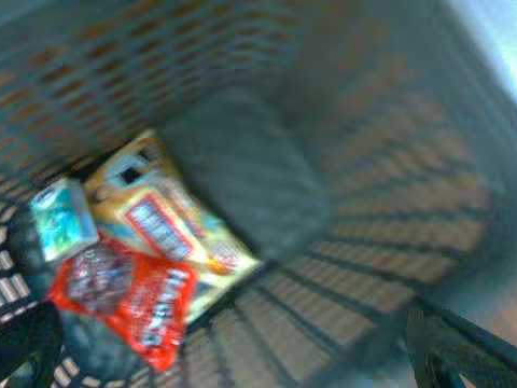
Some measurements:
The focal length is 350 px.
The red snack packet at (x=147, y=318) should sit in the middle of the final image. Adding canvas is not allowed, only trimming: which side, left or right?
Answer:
right
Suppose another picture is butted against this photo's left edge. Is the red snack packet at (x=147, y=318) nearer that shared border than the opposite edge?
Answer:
yes
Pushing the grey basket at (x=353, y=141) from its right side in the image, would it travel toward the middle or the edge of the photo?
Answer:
the middle
